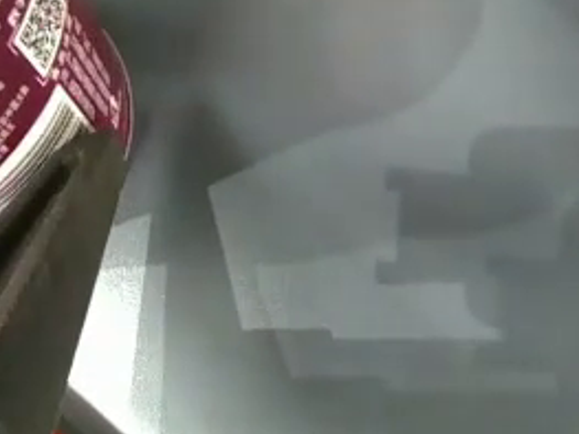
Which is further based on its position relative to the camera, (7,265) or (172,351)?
(172,351)

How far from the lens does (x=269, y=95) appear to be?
0.159 meters

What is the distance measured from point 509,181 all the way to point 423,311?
35 mm

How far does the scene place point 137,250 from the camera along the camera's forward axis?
5.94 inches

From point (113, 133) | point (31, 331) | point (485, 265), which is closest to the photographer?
point (31, 331)

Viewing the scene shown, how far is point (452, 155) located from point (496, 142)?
11mm

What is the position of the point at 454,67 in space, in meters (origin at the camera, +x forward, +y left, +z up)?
(0.162, -0.038, 0.034)

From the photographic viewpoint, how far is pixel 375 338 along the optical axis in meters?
0.149

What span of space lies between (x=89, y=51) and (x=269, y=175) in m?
0.050

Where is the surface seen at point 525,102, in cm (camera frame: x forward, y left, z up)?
(16.2, -5.4, 2.6)

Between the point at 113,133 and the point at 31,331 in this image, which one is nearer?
the point at 31,331

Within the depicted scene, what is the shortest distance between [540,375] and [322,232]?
0.054 meters

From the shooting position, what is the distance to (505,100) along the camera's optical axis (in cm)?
16.1

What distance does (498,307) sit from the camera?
0.498ft

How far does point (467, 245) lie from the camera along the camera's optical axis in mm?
154

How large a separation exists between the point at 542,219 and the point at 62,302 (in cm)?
10.2

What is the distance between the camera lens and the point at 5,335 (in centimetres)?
8.6

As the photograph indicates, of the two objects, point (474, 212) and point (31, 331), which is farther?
point (474, 212)

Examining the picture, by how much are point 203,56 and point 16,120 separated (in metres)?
0.063

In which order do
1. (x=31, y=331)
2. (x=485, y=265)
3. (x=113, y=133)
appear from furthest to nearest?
(x=485, y=265) > (x=113, y=133) > (x=31, y=331)

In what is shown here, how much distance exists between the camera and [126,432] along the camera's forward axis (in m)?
0.144

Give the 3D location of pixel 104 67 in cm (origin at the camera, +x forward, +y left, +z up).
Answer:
(12.6, 3.1, 2.6)

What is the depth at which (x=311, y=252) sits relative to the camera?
152mm
